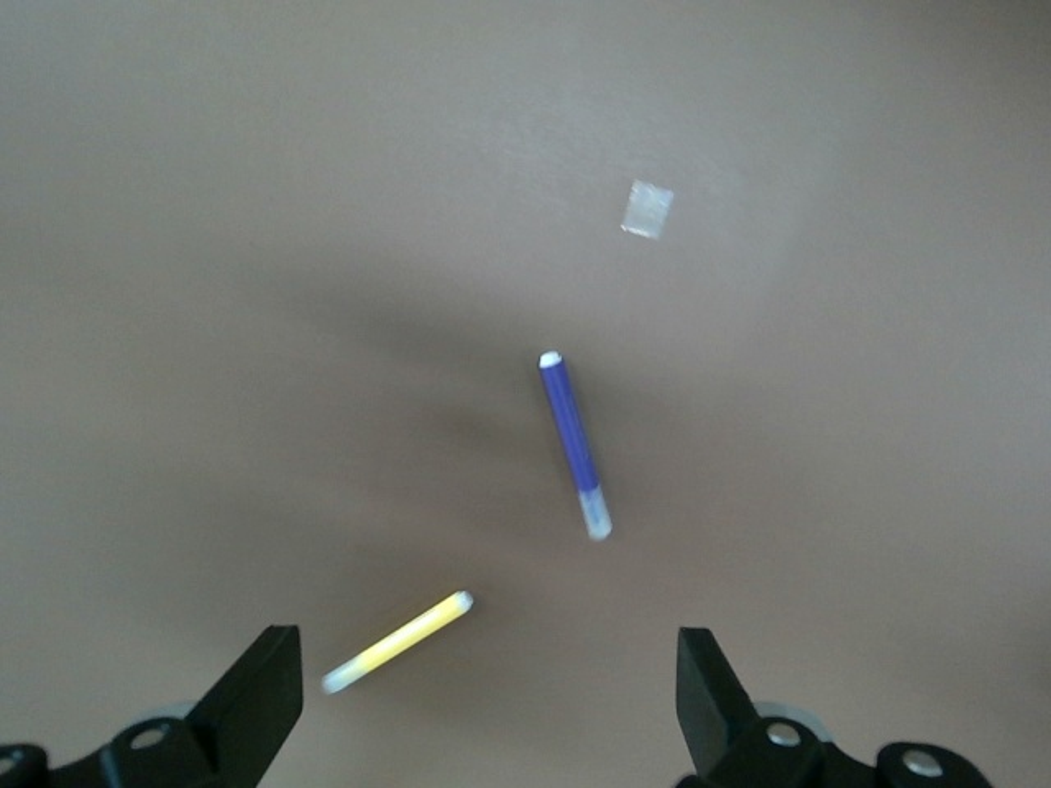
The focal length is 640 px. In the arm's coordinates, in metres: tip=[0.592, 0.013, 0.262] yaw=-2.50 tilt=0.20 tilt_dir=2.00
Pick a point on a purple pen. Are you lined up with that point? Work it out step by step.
Purple pen: at (552, 368)
Going straight down, the gripper lands at: (531, 382)
Error right in the picture: about 0.014 m
Error up in the picture: about 0.011 m
Picture right, in the arm's axes = (cos(yaw), sin(yaw)) = (cos(-2.50), sin(-2.50)) = (-0.801, -0.598)
Picture up, in the arm's axes = (-sin(yaw), cos(yaw)) = (0.598, -0.801)
Move = error right * picture right + error up * picture up = 0.014 * (-0.801, -0.598) + 0.011 * (0.598, -0.801) = (-0.005, -0.017) m
New position = tip + move = (0.592, 0.013) + (-0.005, -0.017) = (0.587, -0.004) m
Distance to move = sqrt((-0.005)^2 + (-0.017)^2) = 0.018 m
Lined up (within 0.02 m)? 0.018 < 0.02, so yes
